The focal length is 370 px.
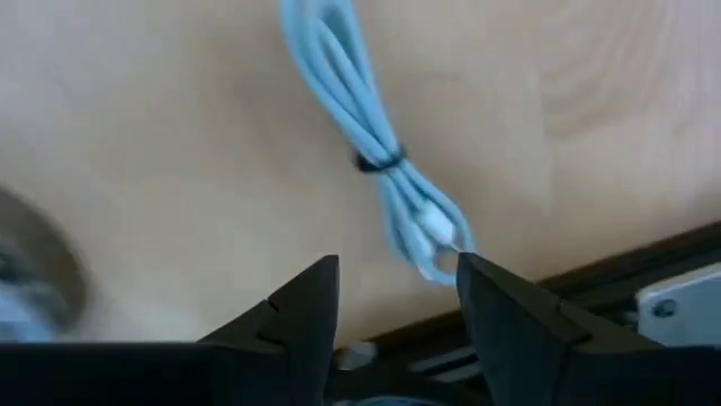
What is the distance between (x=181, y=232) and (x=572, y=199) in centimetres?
16.6

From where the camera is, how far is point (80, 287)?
0.150m

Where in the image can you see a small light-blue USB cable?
(366, 134)

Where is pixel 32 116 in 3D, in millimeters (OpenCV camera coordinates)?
(-111, -30, 120)

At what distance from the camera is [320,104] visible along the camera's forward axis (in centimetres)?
12.7

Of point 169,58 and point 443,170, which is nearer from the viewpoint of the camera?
point 169,58

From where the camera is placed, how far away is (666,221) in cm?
16.6

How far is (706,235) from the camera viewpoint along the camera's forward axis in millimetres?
167

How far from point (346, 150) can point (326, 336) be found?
0.072 metres

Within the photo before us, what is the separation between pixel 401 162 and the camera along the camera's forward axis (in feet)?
0.411

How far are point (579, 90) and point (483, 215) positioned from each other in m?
0.059

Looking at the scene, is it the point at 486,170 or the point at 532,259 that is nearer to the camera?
the point at 486,170

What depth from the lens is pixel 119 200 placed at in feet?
0.452

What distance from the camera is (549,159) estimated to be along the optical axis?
145 millimetres

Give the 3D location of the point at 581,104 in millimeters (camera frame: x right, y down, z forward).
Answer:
(83, -38, 135)

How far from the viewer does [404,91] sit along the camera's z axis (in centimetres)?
12.7

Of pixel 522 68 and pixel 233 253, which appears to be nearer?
pixel 522 68

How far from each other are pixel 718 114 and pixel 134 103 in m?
0.218
